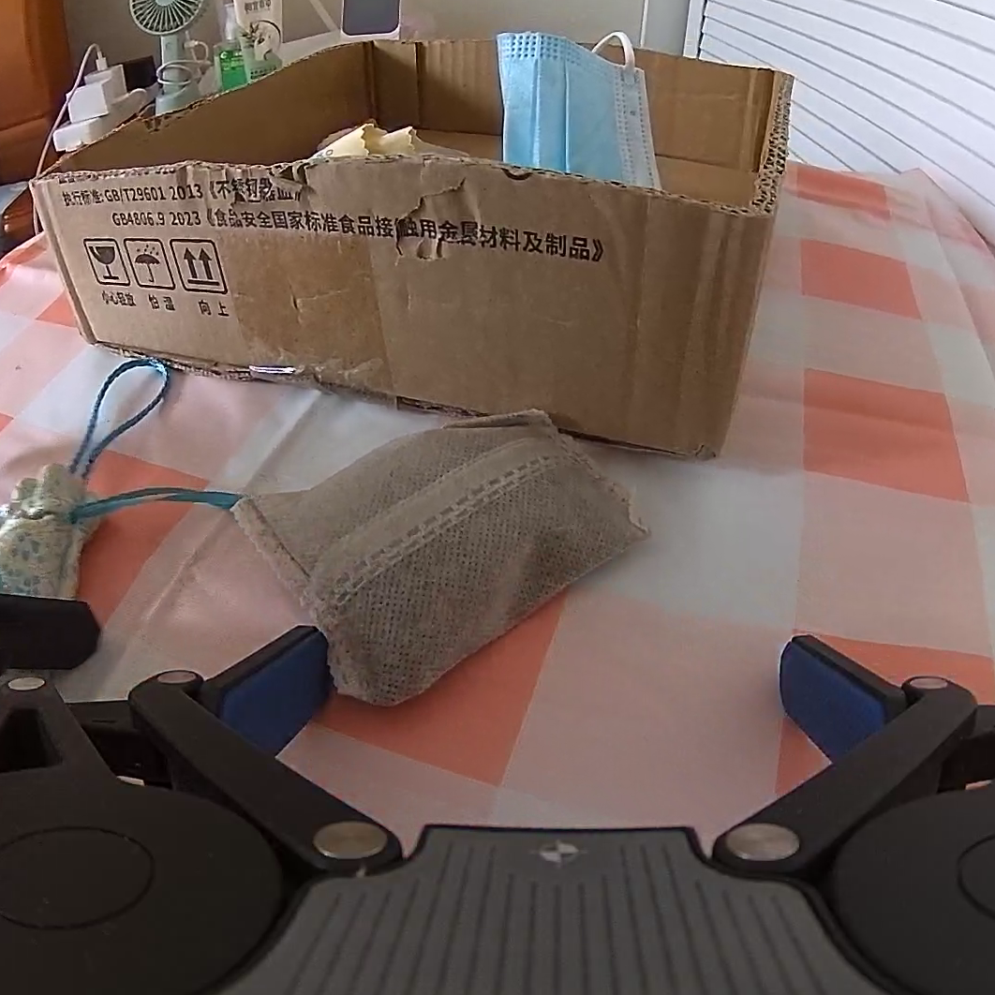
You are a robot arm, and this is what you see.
Prompt: Is it untrue that the small fan at pixel x=168, y=1 is not right of the grey pouch at pixel x=449, y=534?
Response: No.

Prompt: With image rows numbered from the top starting at zero, is the row number of the blue mask at pixel x=573, y=111 smaller than that of the grey pouch at pixel x=449, y=534?
Response: Yes.

Prompt: Which side of the small fan at pixel x=168, y=1 would I tap, left or right as seen in the image, to move it closer to the grey pouch at pixel x=449, y=534?
Response: Left.

